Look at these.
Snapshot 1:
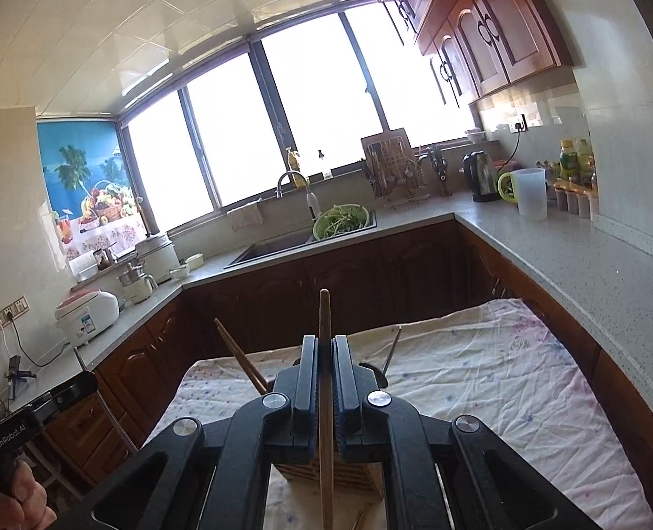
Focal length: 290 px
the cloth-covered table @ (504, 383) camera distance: 36 centimeters
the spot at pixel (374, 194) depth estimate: 166 centimeters
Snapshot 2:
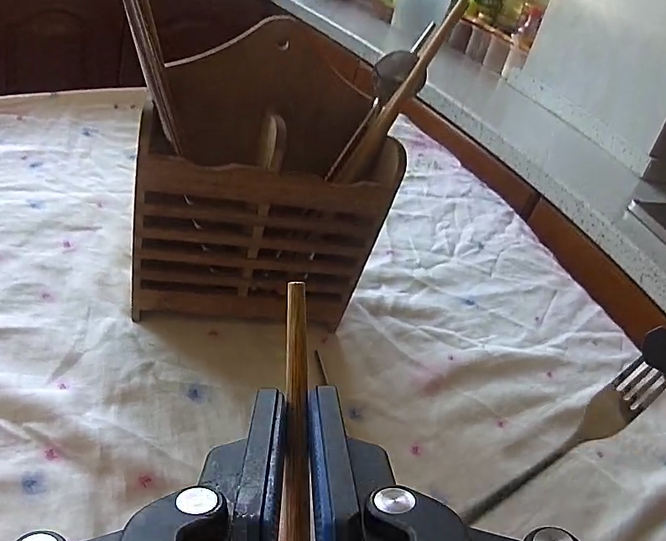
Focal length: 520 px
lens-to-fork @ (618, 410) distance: 21 centimeters
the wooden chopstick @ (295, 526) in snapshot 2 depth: 11 centimeters
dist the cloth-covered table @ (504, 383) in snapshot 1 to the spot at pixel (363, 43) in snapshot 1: 209 centimeters
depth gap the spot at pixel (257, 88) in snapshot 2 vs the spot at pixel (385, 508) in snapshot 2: 22 centimeters
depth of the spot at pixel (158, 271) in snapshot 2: 30 centimeters
